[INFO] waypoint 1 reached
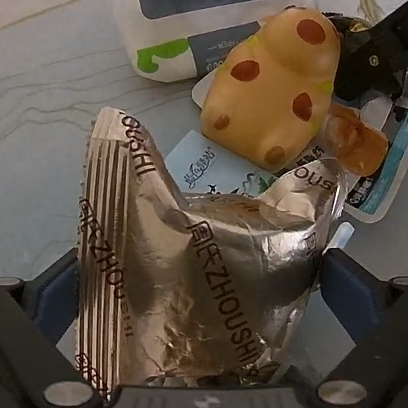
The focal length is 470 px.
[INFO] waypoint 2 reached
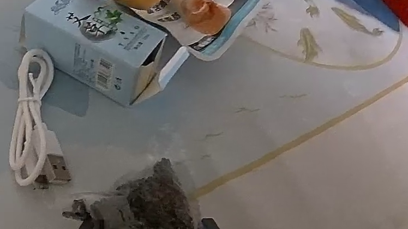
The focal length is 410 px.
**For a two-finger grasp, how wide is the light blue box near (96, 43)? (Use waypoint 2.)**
Around 4.5 cm across.

